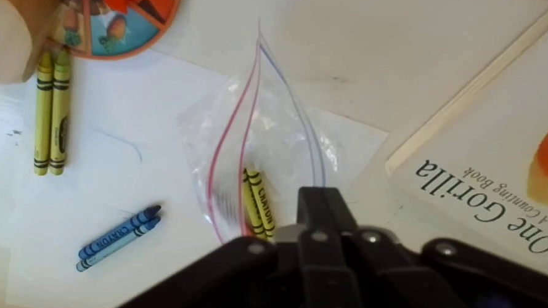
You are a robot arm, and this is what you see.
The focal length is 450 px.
**Find the real distance, not the image one, between the wooden block at pixel (7,40) and the round disc at pixel (132,40). Give it in centimeters. Number only.**
6.0

**Please determine how far apart pixel (541,193) and pixel (481,220) are. Give it in centimeters. Number only.**
3.9

**Which is nearest the camera out of pixel (481,220) and the wooden block at pixel (7,40)?**
wooden block at pixel (7,40)

